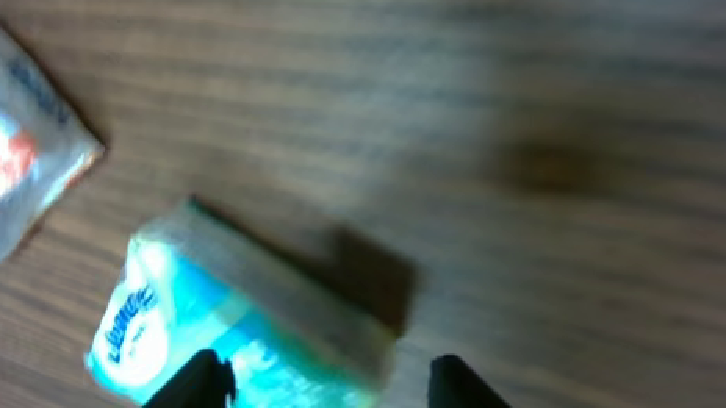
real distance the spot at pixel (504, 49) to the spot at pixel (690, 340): 8.4 centimetres.
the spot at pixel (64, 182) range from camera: 14.9 centimetres.
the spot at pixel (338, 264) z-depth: 14.3 centimetres.
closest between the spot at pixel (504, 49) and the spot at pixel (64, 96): The spot at pixel (504, 49).
